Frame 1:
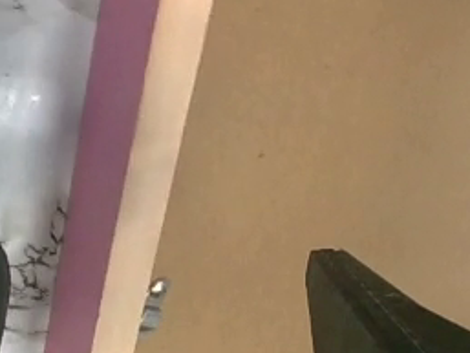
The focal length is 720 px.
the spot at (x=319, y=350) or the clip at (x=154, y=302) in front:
The spot at (x=319, y=350).
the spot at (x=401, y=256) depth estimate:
31.4 centimetres.
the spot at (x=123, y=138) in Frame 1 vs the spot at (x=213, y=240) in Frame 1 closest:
The spot at (x=123, y=138) in Frame 1.
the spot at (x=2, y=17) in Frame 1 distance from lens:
14.5 centimetres.
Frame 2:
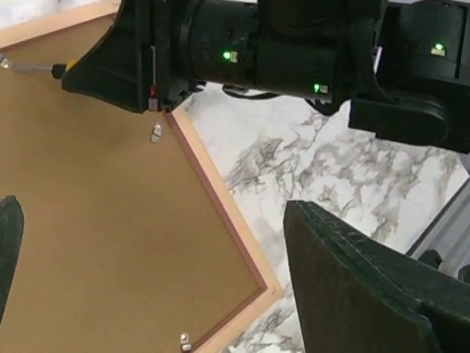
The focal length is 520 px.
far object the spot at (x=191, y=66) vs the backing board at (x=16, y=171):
The backing board at (x=16, y=171).
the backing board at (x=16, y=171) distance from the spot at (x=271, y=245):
27.1 centimetres.
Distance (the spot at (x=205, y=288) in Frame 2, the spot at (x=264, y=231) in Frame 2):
10.3 centimetres.
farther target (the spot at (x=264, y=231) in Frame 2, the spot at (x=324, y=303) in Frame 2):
The spot at (x=264, y=231) in Frame 2.
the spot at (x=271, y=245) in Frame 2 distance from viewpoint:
55.4 centimetres.
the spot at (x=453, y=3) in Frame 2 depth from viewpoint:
31.0 centimetres.
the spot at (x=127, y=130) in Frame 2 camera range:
47.4 centimetres.
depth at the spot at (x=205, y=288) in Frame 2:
48.2 centimetres.
